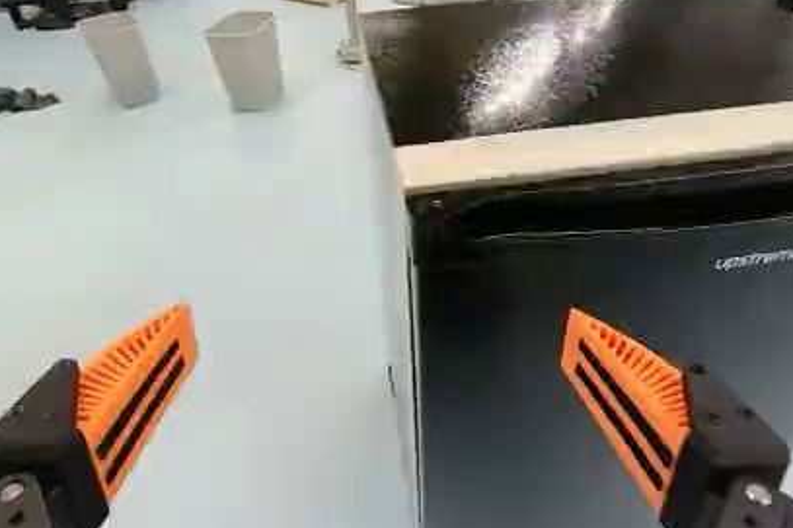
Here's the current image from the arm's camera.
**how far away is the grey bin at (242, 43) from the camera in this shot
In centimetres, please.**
approx. 194 cm

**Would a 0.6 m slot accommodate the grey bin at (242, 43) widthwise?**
yes

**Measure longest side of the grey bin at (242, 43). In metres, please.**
approx. 0.44 m

